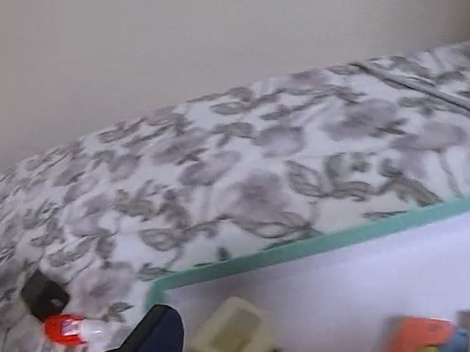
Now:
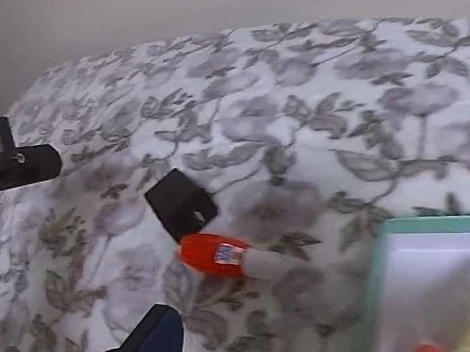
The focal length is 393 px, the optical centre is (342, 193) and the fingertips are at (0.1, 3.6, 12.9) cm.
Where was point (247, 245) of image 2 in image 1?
[85, 318]
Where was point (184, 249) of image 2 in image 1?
[46, 330]
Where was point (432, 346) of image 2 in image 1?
out of view
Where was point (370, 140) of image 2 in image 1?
[170, 215]
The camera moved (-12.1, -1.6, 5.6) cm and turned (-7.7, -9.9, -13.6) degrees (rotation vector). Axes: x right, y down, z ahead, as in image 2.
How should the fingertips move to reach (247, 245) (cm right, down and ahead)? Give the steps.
In image 1: (85, 318)
Lens distortion: too large to triangulate
Estimated depth ~ 25.2 cm
Right of the camera ~ -6.3 cm
Down from the camera ~ 3.4 cm
From the fingertips = (right, down, depth) - fingertips = (-6.3, 3.4, 25.2) - (0.1, 3.6, 12.9) = (-6.4, -0.2, 12.3) cm
Between the fingers? no
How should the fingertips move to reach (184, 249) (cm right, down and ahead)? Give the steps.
In image 1: (46, 330)
Lens distortion: too large to triangulate
Estimated depth ~ 25.5 cm
Right of the camera ~ -11.0 cm
Down from the camera ~ 3.9 cm
From the fingertips = (right, down, depth) - fingertips = (-11.0, 3.9, 25.5) - (0.1, 3.6, 12.9) = (-11.1, 0.3, 12.6) cm
Between the fingers? no
